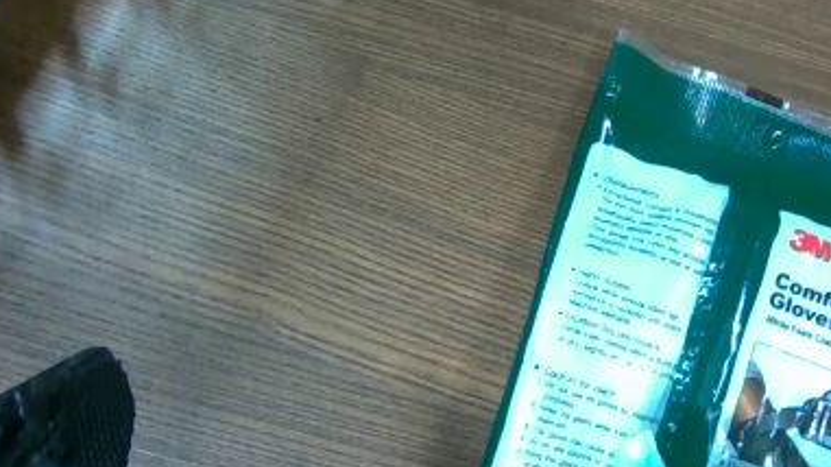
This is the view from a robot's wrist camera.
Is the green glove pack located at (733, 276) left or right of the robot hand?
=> Right
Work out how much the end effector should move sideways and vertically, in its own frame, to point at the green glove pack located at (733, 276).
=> Right by 7.9 cm, down by 7.6 cm
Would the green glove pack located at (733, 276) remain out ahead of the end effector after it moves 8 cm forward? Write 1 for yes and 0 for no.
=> 1
